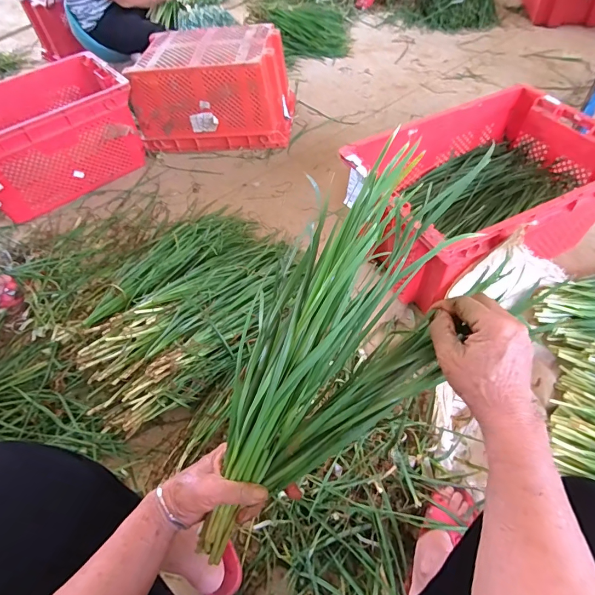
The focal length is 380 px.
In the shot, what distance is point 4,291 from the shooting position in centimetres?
116.1

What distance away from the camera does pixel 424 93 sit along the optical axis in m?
1.748

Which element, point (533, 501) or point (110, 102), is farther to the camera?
point (110, 102)

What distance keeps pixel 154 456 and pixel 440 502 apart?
62.6 cm

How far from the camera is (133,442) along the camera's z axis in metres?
0.899

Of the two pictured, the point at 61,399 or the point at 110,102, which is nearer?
the point at 61,399

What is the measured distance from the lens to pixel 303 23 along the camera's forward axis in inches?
86.25

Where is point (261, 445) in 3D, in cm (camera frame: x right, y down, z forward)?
(-3.9, 16.0, 41.0)

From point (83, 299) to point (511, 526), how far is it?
1.181 m

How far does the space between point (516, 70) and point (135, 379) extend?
2.135 metres

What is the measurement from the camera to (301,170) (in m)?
1.462

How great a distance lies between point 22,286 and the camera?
46.45 inches

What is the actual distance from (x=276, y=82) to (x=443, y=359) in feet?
4.832

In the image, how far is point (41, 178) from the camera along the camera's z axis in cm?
137.0

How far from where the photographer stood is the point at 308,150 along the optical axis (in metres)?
1.537

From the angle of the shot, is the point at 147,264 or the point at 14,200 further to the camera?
the point at 14,200

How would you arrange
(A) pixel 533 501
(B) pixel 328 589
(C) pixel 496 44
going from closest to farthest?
(A) pixel 533 501 → (B) pixel 328 589 → (C) pixel 496 44

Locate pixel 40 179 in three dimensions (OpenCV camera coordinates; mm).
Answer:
(-926, -424, 1373)

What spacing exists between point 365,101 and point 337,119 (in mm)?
165

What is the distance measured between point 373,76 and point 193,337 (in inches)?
65.79

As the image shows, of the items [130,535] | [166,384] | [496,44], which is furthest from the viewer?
[496,44]

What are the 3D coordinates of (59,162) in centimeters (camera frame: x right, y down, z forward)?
(-86.0, -48.8, 137.6)

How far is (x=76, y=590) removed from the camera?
13.92 inches
